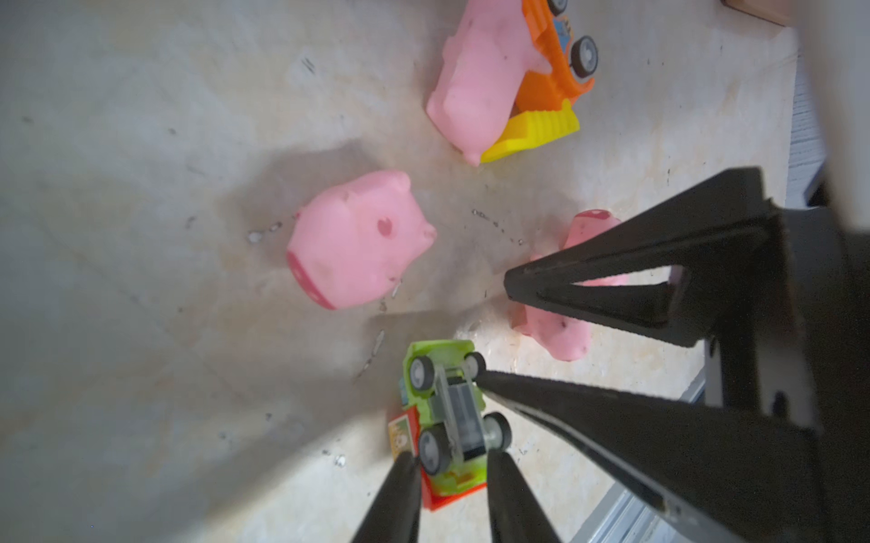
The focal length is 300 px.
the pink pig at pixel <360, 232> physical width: 40 mm
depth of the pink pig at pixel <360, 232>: 80 mm
